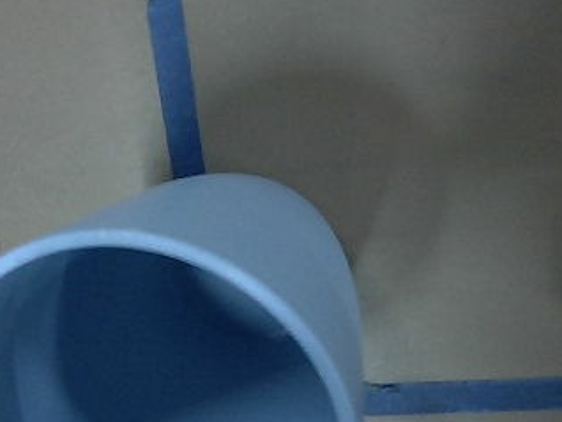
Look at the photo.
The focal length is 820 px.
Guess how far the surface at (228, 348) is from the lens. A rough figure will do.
Its depth is about 0.24 m.
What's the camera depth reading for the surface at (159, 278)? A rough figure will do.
It's about 0.23 m away.
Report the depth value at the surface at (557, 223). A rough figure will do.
It's roughly 0.22 m from the lens.
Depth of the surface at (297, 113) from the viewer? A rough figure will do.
Approximately 0.22 m.
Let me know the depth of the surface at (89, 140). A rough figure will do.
Maybe 0.24 m.
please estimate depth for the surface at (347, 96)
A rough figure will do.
Close to 0.22 m.
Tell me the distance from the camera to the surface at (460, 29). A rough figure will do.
Looks like 0.21 m.
